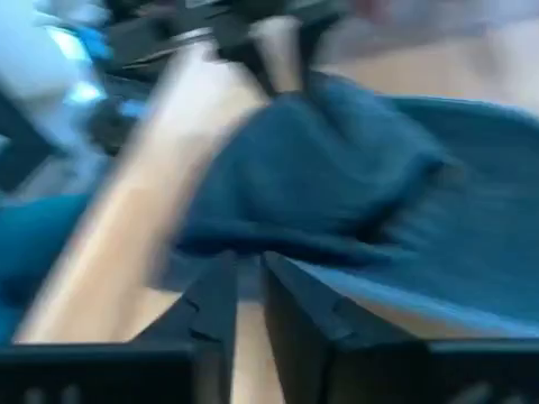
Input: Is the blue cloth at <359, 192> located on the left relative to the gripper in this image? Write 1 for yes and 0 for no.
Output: 0
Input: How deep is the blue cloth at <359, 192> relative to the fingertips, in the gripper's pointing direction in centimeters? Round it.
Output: about 8 cm
